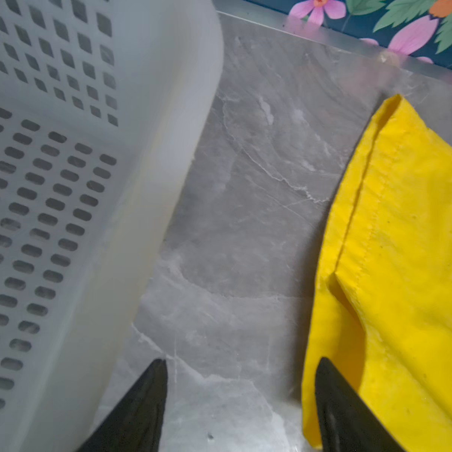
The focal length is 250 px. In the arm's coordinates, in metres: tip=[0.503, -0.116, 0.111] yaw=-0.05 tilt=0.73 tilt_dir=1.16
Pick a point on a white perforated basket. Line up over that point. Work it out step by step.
White perforated basket: at (13, 196)
Spot straight below the gripper: (202, 332)
Gap right in the image ≈ -0.116 m
Gap up in the image ≈ 0.081 m
Image right, in the arm's axes = (cos(yaw), sin(yaw)) = (cos(-0.05), sin(-0.05)) = (0.999, -0.050)
Image up, in the arm's axes = (-sin(yaw), cos(yaw)) = (0.050, 0.999)
Move = gap right × image right + gap up × image up = -0.116 × (0.999, -0.050) + 0.081 × (0.050, 0.999) = (-0.112, 0.087) m
Goal = tip + move = (0.503, -0.116) + (-0.112, 0.087) = (0.391, -0.029) m
Length of the move = √((-0.112)² + 0.087²) = 0.142 m
Lined up before moving (within 0.02 m)? 0.142 ≥ 0.02, so no
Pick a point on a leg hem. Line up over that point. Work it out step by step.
Leg hem: at (365, 203)
Spot straight below the gripper: (202, 332)
Gap right in the image ≈ 0.146 m
Gap up in the image ≈ 0.098 m
Image right, in the arm's axes = (cos(yaw), sin(yaw)) = (cos(-0.05), sin(-0.05)) = (0.999, -0.050)
Image up, in the arm's axes = (-sin(yaw), cos(yaw)) = (0.050, 0.999)
Move = gap right × image right + gap up × image up = 0.146 × (0.999, -0.050) + 0.098 × (0.050, 0.999) = (0.151, 0.091) m
Goal = tip + move = (0.503, -0.116) + (0.151, 0.091) = (0.654, -0.025) m
Length of the move = √(0.151² + 0.091²) = 0.176 m
Lined up before moving (within 0.02 m)? 0.176 ≥ 0.02, so no
